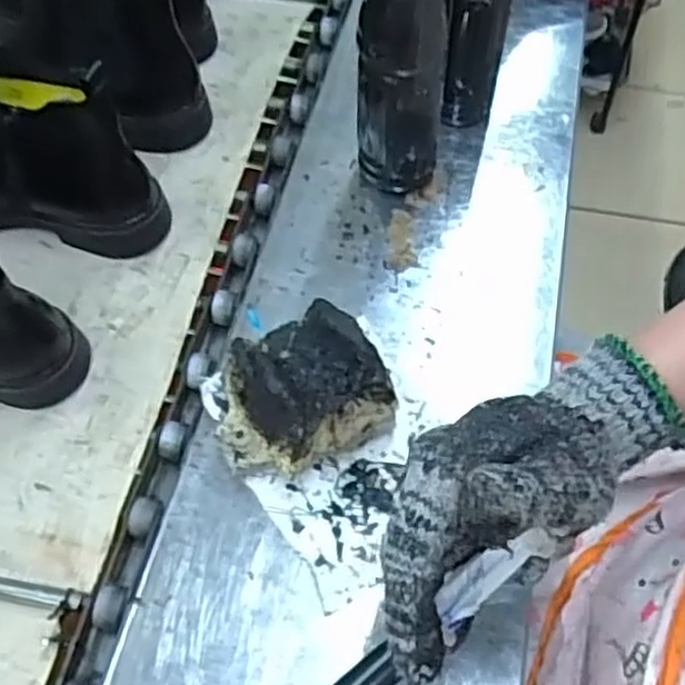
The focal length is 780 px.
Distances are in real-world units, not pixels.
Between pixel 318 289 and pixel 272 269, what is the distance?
3.9cm

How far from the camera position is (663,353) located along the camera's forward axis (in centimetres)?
34.4

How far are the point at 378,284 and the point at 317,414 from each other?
0.522 ft

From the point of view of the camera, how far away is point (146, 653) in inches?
17.81

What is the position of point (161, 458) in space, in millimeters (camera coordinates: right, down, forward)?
(-125, 81, 556)

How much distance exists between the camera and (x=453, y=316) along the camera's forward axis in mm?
567

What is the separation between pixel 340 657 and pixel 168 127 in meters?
0.457

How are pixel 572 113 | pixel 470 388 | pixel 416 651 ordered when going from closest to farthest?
1. pixel 416 651
2. pixel 470 388
3. pixel 572 113

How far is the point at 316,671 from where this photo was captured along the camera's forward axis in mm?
445

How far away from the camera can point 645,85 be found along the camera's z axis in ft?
5.359

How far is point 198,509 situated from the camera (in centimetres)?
49.6

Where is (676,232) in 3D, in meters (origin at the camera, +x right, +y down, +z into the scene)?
(0.672, -0.221, 1.522)

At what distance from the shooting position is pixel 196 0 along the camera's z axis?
71.0cm

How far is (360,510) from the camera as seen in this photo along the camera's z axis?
0.490m

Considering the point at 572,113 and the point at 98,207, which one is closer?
the point at 98,207

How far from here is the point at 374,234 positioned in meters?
0.607

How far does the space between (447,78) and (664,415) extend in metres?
0.392

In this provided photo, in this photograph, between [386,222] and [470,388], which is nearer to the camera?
[470,388]

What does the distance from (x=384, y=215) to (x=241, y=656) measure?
33.9 cm

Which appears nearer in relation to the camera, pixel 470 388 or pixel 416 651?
pixel 416 651

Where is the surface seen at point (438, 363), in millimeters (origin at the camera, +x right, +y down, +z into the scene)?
(68, 14, 547)

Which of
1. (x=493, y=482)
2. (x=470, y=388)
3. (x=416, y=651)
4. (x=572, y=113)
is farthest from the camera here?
(x=572, y=113)

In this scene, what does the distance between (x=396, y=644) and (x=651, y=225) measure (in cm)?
140.8
